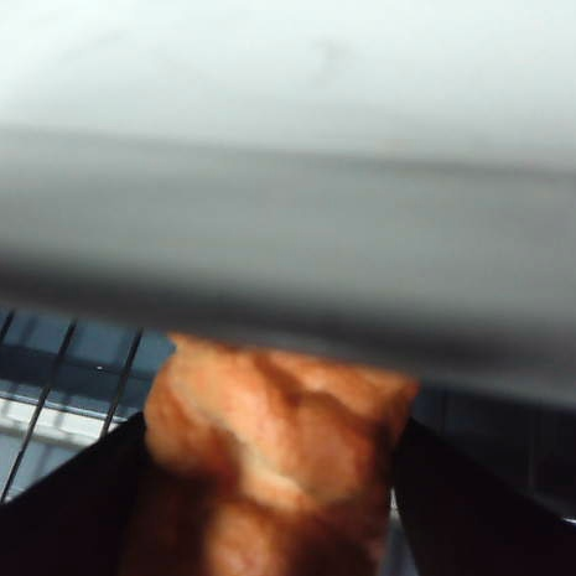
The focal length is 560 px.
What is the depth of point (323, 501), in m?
0.09
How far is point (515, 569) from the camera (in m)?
0.07
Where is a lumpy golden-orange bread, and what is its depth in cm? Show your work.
Pixel: (263, 494)
Opposite edges: (155, 464), (387, 501)
Span in the image = √((387 - 155)² + (501 - 464)²) = 235 px
Physical span ≈ 4.1 cm
Distance = focal length × physical span / span in the image = 560 × 4.1 / 235 = 9.8 cm
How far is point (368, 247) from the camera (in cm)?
9.0
